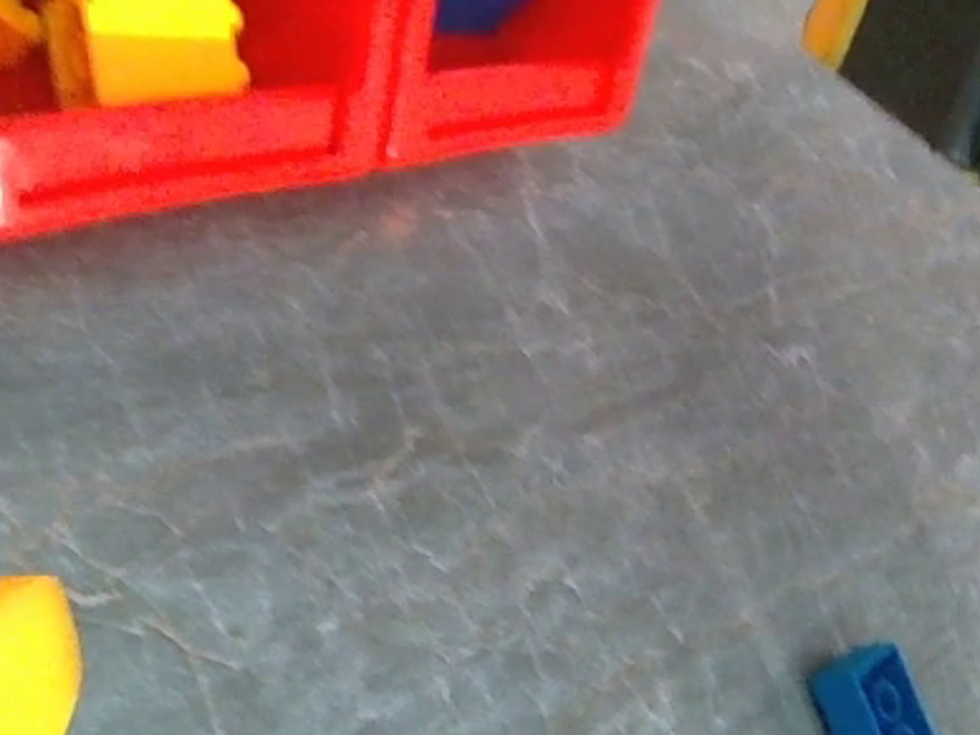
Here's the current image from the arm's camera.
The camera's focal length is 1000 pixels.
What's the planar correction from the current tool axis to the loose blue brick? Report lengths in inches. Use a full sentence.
To center the loose blue brick on the tool axis, the gripper moves 4.7 in right and 9.3 in down.
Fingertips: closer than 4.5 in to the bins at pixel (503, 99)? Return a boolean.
False
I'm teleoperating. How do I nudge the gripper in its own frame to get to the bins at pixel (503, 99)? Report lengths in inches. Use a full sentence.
It's 0.7 in left, 1.0 in down and 9.9 in forward in the gripper's frame.
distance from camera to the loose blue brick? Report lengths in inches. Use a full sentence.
Seen from the camera, the loose blue brick lies at a depth of 14.0 in.
